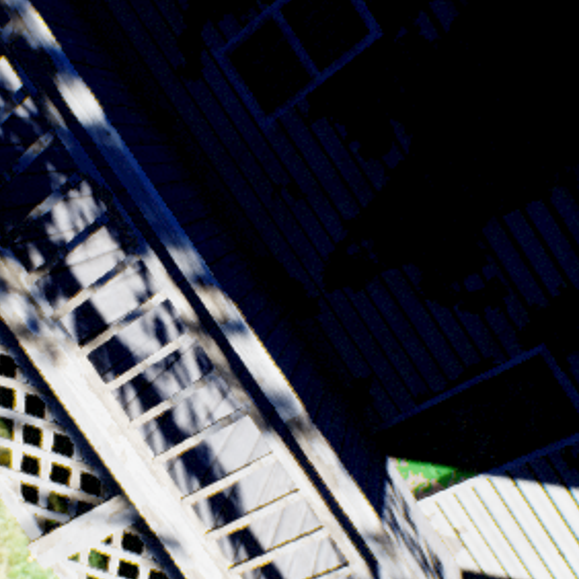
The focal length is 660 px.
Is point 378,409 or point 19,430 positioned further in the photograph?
point 378,409

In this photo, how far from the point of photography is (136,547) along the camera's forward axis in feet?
16.1

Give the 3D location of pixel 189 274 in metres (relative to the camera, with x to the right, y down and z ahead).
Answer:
(-0.54, -0.07, 3.48)

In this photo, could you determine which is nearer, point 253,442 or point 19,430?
point 19,430

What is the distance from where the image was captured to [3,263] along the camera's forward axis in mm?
3644

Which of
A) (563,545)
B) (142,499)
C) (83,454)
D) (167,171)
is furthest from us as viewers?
(563,545)

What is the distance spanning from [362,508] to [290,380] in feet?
11.9

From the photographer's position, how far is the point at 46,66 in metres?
3.38

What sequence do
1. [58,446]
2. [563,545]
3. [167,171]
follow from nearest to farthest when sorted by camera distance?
[58,446] → [167,171] → [563,545]

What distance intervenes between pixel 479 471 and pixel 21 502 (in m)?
6.30

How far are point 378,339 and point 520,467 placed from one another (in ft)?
7.60

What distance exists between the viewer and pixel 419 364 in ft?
27.7

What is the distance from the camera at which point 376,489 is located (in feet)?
25.1

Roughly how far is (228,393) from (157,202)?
101 inches

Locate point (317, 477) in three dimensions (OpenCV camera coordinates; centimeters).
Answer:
(24, 181, 628)

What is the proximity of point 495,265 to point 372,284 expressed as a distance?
135 centimetres

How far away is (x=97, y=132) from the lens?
3407 millimetres

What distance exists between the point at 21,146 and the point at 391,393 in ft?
18.1

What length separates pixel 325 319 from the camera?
28.0 feet

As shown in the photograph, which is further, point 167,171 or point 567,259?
point 567,259

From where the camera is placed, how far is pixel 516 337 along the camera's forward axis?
822cm

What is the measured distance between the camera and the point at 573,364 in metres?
8.18

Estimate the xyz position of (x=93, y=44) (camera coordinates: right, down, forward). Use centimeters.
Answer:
(-230, -281, 770)
